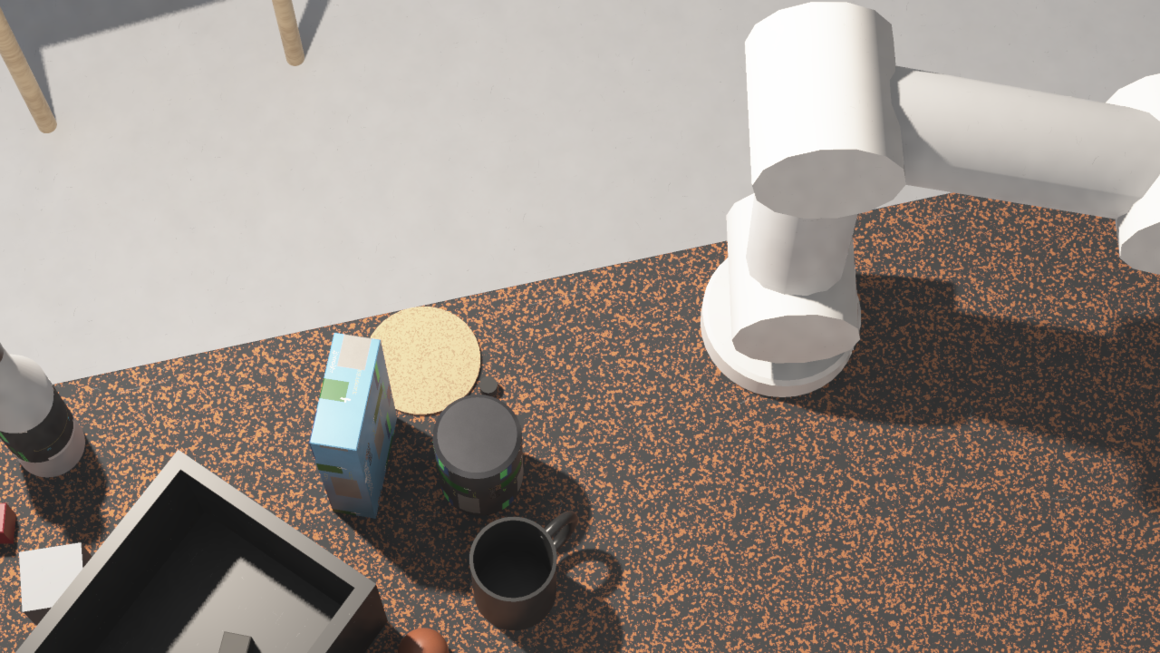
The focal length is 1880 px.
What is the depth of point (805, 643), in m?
1.602
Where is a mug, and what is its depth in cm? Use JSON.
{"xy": [517, 569], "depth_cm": 161.9}
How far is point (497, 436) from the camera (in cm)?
155.4
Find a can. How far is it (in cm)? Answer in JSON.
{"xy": [478, 454], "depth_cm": 154.7}
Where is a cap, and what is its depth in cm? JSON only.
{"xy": [488, 386], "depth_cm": 167.6}
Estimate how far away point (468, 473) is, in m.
1.542
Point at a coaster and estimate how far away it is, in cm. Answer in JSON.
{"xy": [428, 358], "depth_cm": 169.4}
